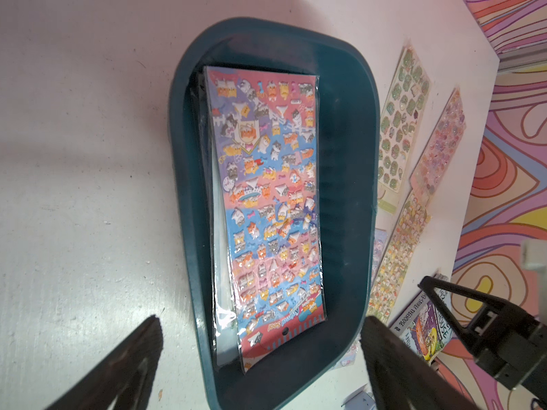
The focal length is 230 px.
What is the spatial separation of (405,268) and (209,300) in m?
0.38

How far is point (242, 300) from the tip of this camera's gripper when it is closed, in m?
0.09

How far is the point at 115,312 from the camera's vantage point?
15.5 cm

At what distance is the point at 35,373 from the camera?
0.439 ft

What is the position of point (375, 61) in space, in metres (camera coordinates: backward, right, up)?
(-0.278, 0.120, 0.159)

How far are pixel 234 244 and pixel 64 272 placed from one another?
0.349ft

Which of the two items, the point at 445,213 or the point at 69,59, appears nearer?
the point at 69,59

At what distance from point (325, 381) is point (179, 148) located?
36.1cm

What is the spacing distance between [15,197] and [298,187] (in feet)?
0.60

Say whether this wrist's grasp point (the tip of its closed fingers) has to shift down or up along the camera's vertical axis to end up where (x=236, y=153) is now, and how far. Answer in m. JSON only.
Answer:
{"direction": "up", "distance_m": 0.083}

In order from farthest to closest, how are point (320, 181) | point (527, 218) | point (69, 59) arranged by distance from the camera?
1. point (527, 218)
2. point (320, 181)
3. point (69, 59)

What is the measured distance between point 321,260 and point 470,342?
20.3 centimetres

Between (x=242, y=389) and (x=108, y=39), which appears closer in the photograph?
(x=108, y=39)

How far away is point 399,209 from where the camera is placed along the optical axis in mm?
372

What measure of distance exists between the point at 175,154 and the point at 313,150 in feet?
0.42

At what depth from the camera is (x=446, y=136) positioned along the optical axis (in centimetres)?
42.5

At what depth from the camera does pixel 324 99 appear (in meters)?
0.21

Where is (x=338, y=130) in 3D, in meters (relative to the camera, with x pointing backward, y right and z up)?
(-0.221, 0.061, 0.067)

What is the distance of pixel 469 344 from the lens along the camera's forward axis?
0.903 ft

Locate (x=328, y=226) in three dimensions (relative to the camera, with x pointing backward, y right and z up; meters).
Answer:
(-0.239, 0.056, -0.021)

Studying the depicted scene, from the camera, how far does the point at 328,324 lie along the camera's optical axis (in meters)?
0.24

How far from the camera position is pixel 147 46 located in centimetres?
14.0

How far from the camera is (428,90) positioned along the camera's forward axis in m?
0.36

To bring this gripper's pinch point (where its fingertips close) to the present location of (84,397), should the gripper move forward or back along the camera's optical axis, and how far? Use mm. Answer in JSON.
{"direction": "back", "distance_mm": 40}

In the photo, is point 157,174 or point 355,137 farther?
point 355,137

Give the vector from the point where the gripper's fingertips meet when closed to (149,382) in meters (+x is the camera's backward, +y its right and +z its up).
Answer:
(0.012, -0.041, -0.013)

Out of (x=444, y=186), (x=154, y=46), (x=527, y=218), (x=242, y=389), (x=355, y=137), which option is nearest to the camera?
(x=154, y=46)
